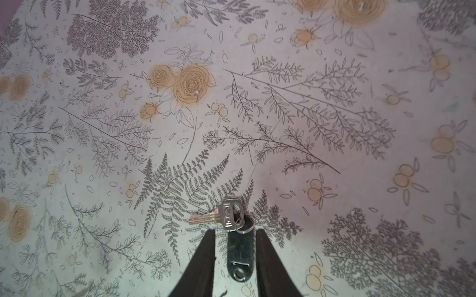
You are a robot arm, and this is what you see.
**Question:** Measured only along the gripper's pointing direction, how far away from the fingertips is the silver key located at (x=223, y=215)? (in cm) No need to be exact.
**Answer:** 4

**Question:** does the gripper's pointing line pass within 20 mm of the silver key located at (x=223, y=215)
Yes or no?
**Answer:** no

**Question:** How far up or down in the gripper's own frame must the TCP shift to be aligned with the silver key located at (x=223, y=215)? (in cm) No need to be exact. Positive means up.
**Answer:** -3

